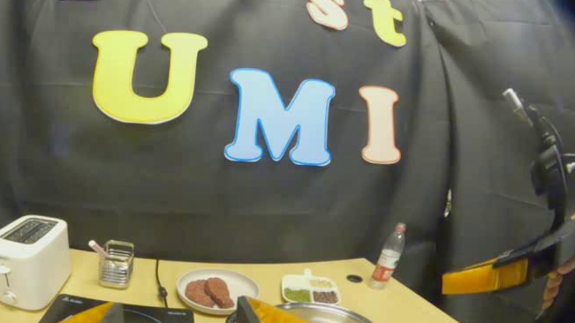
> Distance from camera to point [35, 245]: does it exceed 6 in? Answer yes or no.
yes
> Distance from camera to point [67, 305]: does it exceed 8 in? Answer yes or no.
yes
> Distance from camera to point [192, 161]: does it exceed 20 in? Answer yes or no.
yes
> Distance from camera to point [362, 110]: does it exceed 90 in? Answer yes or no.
no
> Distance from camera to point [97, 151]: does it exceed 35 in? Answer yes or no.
no
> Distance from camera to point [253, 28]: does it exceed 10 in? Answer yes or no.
yes
